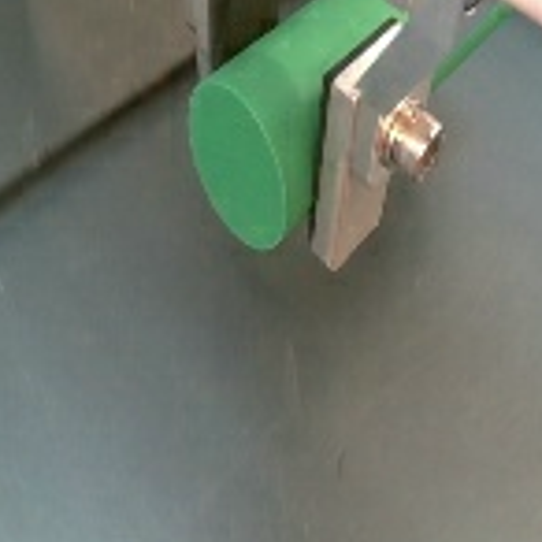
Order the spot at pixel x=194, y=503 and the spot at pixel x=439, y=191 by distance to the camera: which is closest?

The spot at pixel x=194, y=503.

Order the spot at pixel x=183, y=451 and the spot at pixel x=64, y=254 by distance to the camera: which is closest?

The spot at pixel x=183, y=451.

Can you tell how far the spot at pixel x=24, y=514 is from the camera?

135 mm.

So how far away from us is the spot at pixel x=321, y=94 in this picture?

136 mm.

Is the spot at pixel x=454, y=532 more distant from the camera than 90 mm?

Yep.

